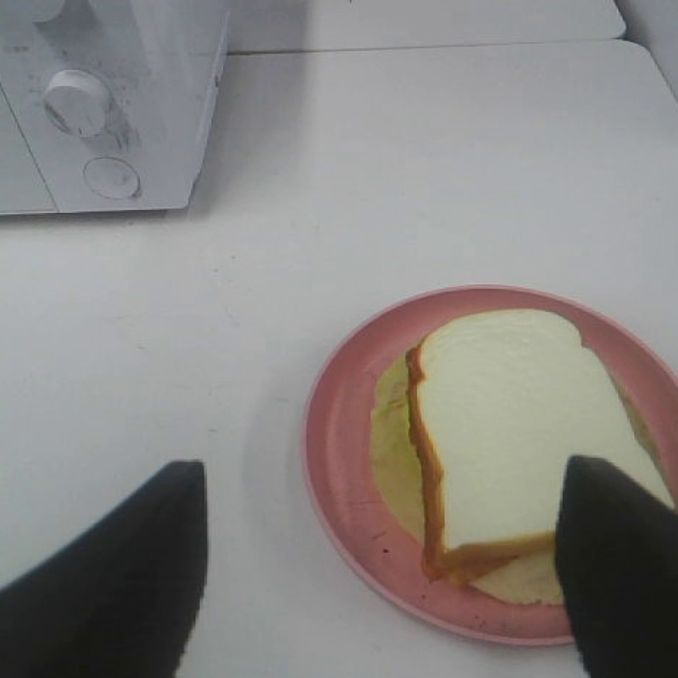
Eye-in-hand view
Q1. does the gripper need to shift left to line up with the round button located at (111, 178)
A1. yes

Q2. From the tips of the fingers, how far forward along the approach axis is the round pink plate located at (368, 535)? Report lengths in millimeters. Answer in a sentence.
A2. The forward offset of the round pink plate located at (368, 535) from the gripper's fingertips along the gripper's pointing direction is 204 millimeters.

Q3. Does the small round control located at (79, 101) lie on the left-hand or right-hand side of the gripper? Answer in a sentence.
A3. Measured against the claw, the small round control located at (79, 101) lies left.

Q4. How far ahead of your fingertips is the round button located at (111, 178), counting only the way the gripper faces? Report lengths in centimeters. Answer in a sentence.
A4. Moving straight along its axis, the tool tip reaches the level of the round button located at (111, 178) after 40.5 centimeters.

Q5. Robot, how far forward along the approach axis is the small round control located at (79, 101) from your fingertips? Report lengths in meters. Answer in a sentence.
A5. The remaining forward travel before the fingers are even with the small round control located at (79, 101) is 0.358 meters.

